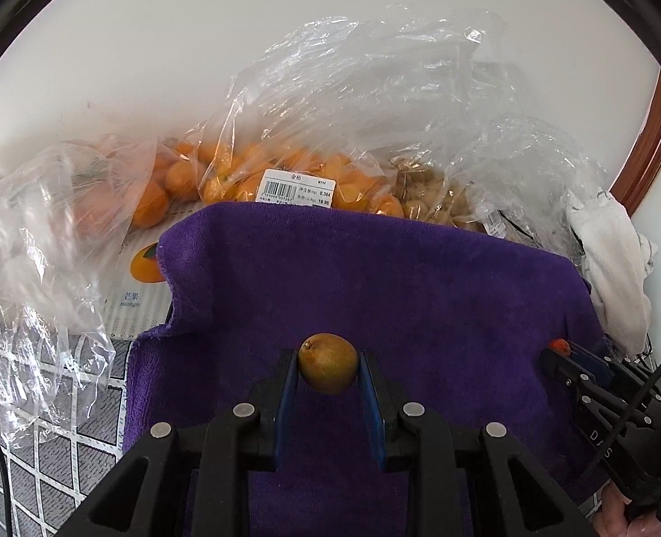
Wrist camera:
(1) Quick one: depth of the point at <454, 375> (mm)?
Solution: ~149 mm.
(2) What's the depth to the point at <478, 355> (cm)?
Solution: ~16.0 cm.
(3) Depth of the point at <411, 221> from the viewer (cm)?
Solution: ~18.2 cm.
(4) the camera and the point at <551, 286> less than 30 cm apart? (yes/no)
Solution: Yes.
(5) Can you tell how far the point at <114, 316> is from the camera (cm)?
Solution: ~14.2 cm.
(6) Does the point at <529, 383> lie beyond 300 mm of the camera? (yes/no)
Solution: No.
